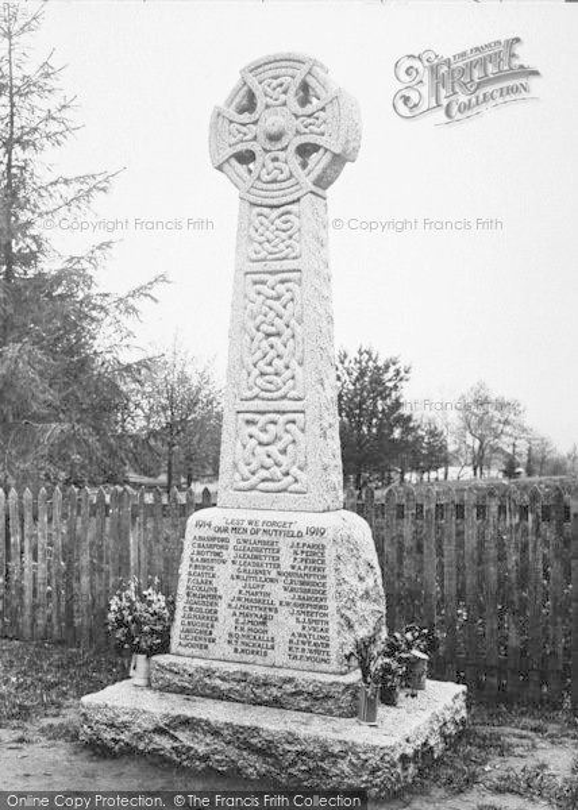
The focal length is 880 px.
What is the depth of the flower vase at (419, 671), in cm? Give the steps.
Endpoints: (418, 650), (416, 692)
Actual size ~ 28.8 cm
Size in the image = sqrt((418 - 416)**2 + (692 - 650)**2) = 42 px
Distance = focal length * actual size / size in the image = 880 * 28.8 / 42 = 603.4 cm
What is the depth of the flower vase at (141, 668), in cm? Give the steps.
Endpoints: (141, 653), (139, 687)
Actual size ~ 23.0 cm
Size in the image = sqrt((141 - 139)**2 + (687 - 653)**2) = 34 px
Distance = focal length * actual size / size in the image = 880 * 23.0 / 34 = 595.3 cm
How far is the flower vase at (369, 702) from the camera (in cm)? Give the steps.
Endpoints: (368, 685), (367, 724)
Actual size ~ 23.3 cm
Size in the image = sqrt((368 - 367)**2 + (724 - 685)**2) = 39 px
Distance = focal length * actual size / size in the image = 880 * 23.3 / 39 = 525.7 cm
